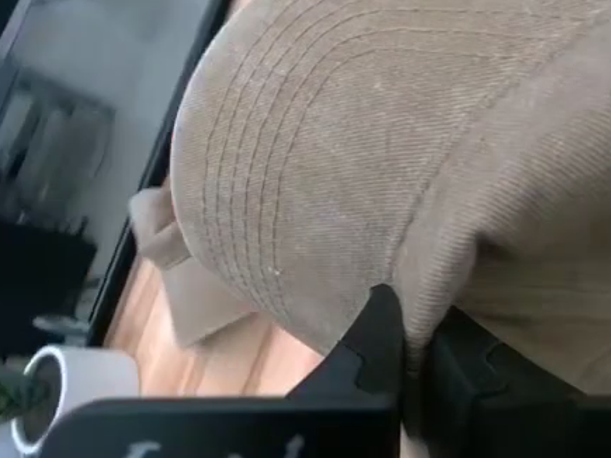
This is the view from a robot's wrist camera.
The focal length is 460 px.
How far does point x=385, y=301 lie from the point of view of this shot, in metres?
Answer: Maybe 0.09 m.
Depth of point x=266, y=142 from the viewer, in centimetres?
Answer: It's 13 cm away.
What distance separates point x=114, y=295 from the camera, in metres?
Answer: 0.56 m from the camera.
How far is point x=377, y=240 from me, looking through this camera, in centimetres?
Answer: Roughly 11 cm.
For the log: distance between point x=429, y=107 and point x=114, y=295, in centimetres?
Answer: Just about 53 cm.
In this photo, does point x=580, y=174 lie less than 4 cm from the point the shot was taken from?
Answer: no
